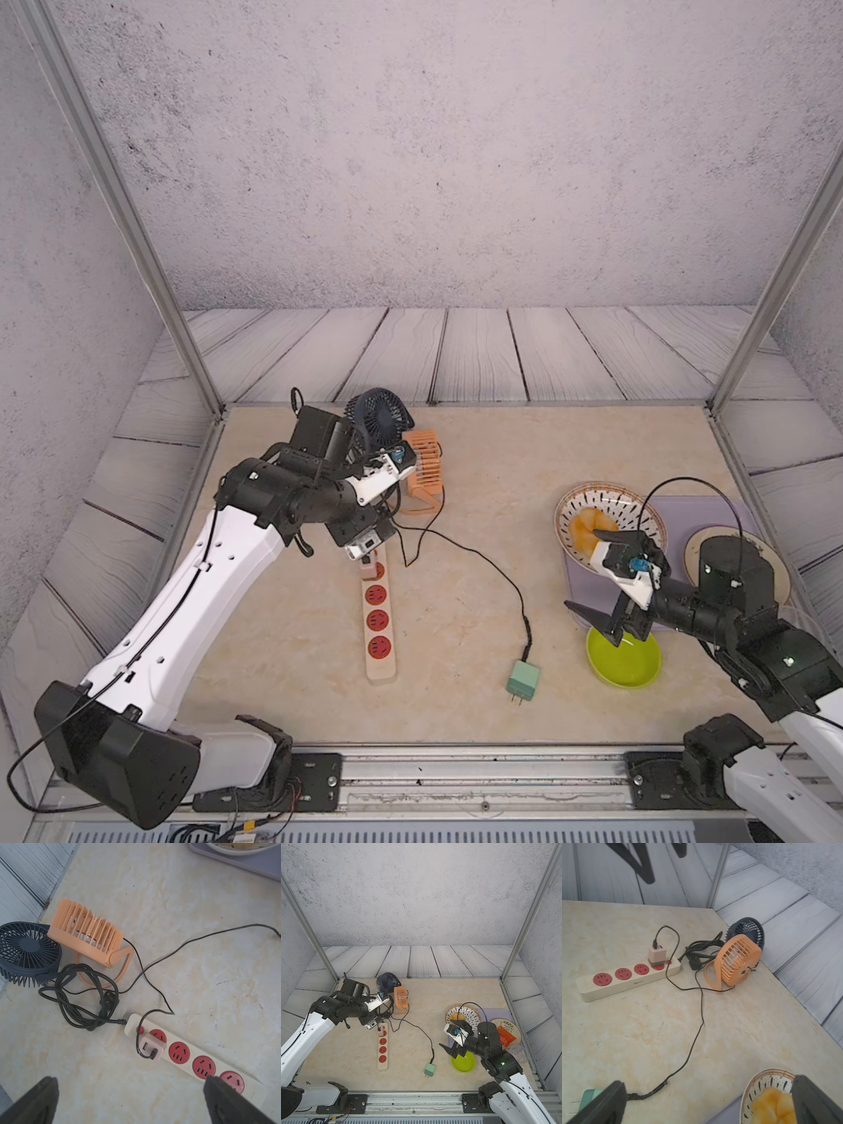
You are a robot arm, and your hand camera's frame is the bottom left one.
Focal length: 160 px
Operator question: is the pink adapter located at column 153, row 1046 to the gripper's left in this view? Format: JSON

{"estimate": false}

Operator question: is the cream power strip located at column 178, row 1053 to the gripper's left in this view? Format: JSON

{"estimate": false}

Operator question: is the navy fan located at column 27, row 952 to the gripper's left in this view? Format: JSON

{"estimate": true}

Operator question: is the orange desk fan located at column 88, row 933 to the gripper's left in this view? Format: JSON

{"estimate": true}

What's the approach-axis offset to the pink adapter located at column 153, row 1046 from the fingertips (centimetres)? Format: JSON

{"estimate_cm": 12.7}

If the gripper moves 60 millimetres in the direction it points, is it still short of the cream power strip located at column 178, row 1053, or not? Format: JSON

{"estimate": true}

